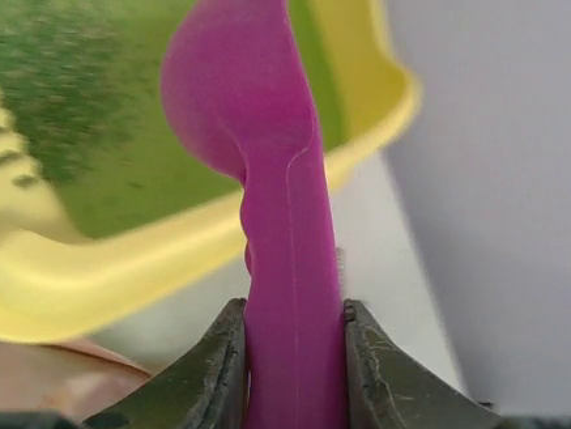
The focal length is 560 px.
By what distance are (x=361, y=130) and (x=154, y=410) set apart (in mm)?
349

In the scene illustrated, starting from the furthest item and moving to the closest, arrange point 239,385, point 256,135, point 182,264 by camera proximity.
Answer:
point 182,264 → point 256,135 → point 239,385

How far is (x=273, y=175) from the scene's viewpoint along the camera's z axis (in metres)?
0.144

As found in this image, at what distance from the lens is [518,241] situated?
2.279ft

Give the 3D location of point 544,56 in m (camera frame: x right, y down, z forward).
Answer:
(0.282, -0.171, 0.609)

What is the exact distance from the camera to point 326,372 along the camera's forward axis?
115 millimetres

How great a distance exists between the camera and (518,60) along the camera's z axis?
0.625 metres

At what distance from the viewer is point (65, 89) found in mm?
368

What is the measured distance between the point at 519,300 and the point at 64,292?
0.631 m

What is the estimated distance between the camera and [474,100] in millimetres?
664

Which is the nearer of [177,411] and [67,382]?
[177,411]

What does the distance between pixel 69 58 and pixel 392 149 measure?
18.20 inches

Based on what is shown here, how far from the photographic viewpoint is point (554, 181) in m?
0.646

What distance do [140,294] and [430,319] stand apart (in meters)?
0.505

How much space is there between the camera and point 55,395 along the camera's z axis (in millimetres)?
290

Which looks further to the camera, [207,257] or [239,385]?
[207,257]

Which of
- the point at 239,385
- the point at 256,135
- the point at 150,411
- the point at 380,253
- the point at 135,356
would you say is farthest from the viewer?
the point at 380,253

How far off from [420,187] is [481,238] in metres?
0.103

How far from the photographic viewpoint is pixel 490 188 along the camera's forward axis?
69.0 cm

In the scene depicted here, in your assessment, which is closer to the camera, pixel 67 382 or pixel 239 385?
pixel 239 385

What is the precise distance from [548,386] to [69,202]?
669 mm

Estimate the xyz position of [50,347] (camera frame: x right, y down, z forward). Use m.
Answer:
(-0.126, 0.072, 0.302)

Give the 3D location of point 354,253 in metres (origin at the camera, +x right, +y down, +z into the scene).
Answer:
(0.074, 0.041, 0.594)
